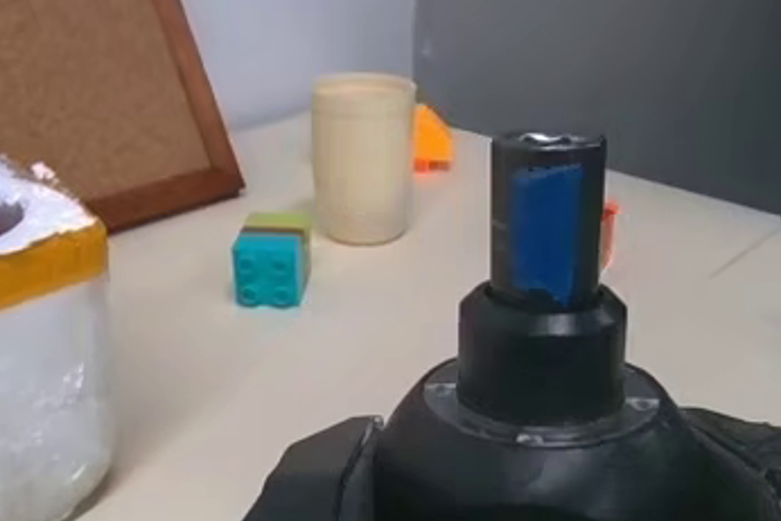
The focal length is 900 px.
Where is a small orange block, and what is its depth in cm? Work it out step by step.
Location: (434, 145)
Edges: (433, 113), (433, 170)
Size in pixels = 170 − 113 = 57 px
Real size ≈ 4.1 cm
Depth = focal length × real size ÷ size in pixels = 900 × 4.1 ÷ 57 = 64.7 cm
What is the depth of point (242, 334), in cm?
42.0
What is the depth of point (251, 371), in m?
0.390
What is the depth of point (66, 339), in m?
0.263
